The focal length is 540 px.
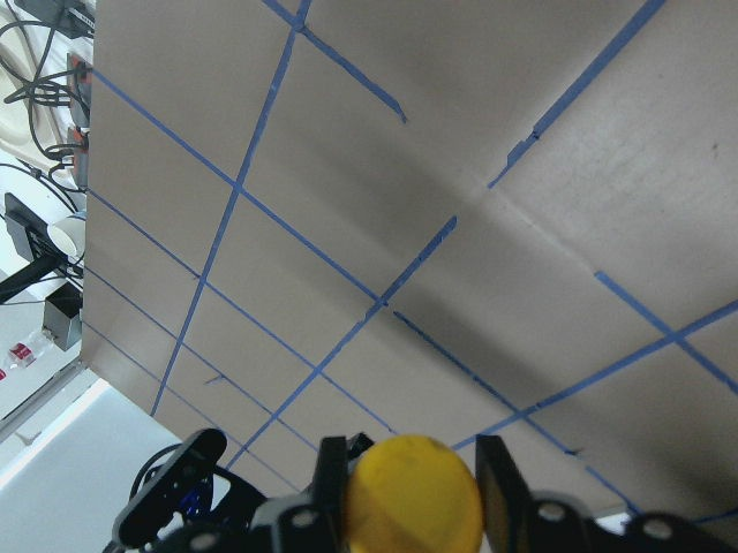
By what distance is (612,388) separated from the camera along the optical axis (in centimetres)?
61.5

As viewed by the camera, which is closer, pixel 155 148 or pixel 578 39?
pixel 578 39

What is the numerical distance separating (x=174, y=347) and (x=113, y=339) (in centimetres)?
22.3

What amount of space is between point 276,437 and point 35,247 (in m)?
0.67

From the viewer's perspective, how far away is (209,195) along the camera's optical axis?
740mm

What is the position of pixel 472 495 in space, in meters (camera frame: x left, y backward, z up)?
(-0.026, -0.139, -0.057)

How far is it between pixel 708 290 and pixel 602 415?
8.82 inches

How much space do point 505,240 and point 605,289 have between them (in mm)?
110

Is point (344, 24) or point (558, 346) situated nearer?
point (344, 24)

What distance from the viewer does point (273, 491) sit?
1.33 meters

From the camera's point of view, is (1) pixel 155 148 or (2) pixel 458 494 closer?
(2) pixel 458 494

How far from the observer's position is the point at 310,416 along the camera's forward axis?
100.1 cm

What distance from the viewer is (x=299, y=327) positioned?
33.02 inches

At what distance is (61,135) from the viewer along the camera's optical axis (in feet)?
2.97

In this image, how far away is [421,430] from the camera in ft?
2.80

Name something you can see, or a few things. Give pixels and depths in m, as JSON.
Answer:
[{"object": "cap", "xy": [416, 498], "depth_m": 0.135}]

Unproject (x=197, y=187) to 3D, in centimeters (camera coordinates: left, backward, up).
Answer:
(24.0, -74.2, 12.4)

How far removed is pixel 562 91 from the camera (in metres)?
0.44
